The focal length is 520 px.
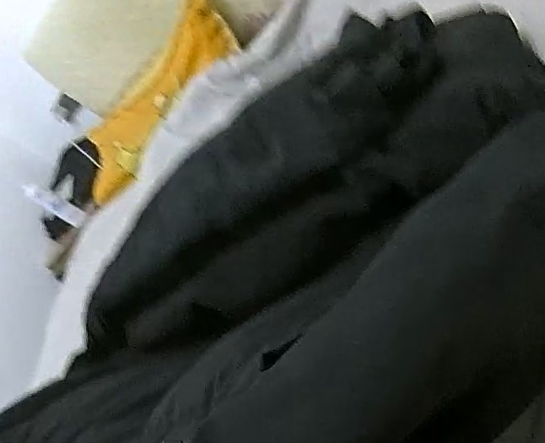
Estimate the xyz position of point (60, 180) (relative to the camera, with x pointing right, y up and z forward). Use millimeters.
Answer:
(-814, 183, 1903)

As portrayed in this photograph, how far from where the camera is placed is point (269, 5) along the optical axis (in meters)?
1.28

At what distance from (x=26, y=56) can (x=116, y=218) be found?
0.78 meters

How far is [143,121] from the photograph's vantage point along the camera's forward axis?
136.5 cm

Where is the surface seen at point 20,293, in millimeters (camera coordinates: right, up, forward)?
(-879, -230, 1654)

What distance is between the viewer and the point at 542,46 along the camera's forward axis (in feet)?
1.33

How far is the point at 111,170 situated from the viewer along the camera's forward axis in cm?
140.1

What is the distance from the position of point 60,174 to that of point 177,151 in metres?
1.19

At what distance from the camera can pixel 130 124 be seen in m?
1.41

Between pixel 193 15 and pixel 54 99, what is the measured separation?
2.544ft

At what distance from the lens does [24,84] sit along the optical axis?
1.69m

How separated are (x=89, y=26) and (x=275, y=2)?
55.0 centimetres

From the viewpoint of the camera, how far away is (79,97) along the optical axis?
1.59m

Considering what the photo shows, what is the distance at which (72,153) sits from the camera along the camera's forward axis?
1.85 metres

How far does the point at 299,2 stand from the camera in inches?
31.97

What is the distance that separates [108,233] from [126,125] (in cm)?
41.1

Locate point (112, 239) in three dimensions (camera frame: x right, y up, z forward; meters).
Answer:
(-0.348, -0.033, 1.099)
